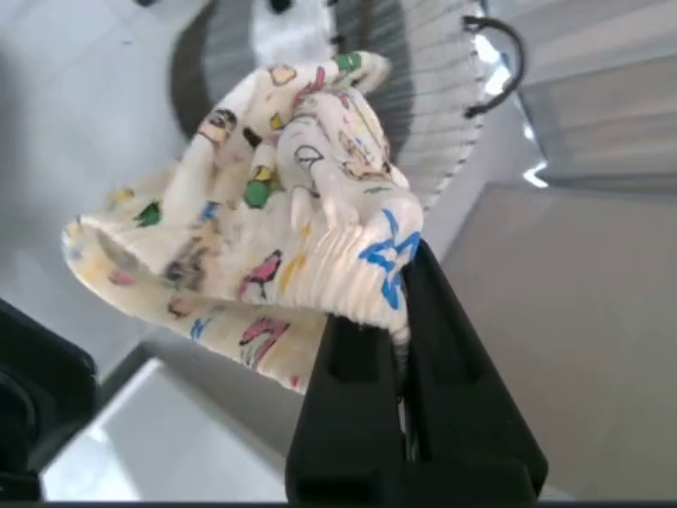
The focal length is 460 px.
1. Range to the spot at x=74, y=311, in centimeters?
About 78.8 cm.
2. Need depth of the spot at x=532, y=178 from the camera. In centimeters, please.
About 162.8 cm.
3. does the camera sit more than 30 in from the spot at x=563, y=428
Yes.
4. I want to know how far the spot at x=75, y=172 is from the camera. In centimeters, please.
About 76.3 cm.
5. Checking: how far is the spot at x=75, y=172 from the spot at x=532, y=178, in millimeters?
About 1435 mm.
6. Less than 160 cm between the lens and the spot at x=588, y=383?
Yes.
